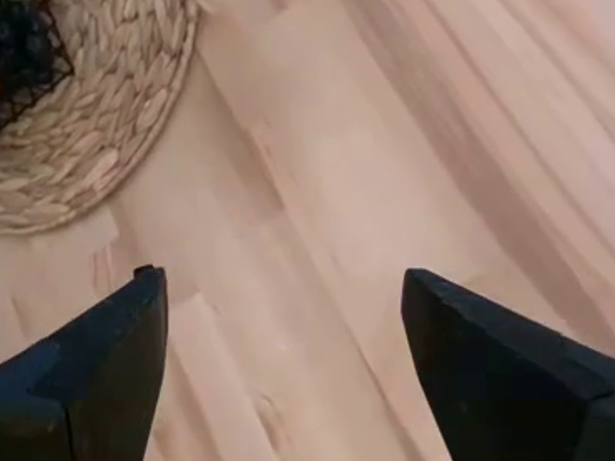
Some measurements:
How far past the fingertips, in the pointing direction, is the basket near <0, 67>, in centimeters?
36.8
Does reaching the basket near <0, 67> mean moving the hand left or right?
left
